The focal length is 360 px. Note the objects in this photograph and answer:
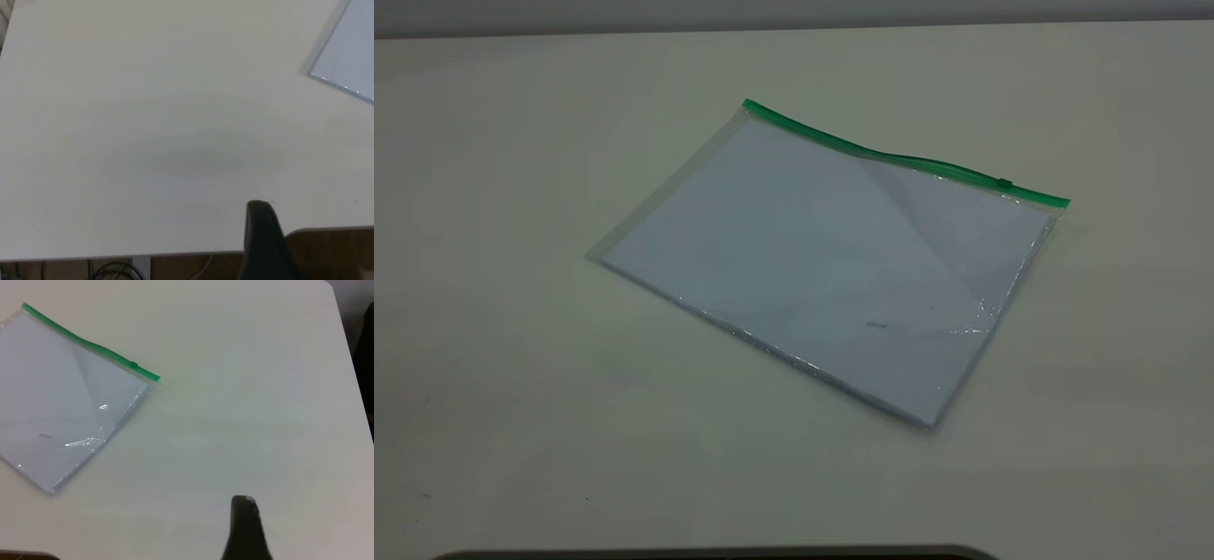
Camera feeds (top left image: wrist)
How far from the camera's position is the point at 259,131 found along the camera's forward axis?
1.688ft

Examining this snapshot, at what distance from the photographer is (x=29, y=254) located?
459 millimetres

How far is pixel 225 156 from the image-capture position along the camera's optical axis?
50.2 cm

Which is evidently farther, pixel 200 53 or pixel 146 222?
pixel 200 53

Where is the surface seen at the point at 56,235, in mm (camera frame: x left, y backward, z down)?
(174, -468, 118)

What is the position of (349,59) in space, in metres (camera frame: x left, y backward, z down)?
(-0.245, -0.558, -0.132)

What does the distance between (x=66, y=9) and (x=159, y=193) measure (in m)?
0.381

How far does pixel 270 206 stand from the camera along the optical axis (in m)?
0.469

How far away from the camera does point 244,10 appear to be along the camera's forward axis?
24.10 inches

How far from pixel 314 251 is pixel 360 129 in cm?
72.2

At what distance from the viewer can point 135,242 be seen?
18.06 inches

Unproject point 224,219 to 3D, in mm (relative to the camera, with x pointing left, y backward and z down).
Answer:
(-43, -465, 98)

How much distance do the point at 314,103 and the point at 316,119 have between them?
0.086 feet

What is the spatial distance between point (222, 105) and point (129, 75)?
15.6 centimetres

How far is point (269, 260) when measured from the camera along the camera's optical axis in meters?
0.089

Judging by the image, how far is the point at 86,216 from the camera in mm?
476

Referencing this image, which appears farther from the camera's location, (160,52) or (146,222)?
(160,52)

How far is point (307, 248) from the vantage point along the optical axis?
112.6cm

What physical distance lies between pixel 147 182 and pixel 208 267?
0.769 m

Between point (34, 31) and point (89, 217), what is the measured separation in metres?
0.349
